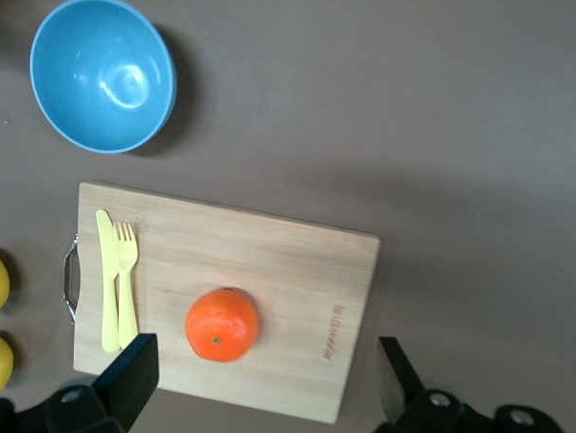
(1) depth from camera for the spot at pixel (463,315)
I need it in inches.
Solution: 16.5 inches
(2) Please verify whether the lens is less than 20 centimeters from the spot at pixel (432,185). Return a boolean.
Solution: False
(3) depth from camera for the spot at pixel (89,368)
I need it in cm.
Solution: 45.9 centimeters
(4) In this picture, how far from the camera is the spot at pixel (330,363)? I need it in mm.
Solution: 432 millimeters
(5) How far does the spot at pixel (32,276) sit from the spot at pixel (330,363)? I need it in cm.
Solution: 37.2 centimeters
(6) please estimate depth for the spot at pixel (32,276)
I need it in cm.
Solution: 44.8 centimeters
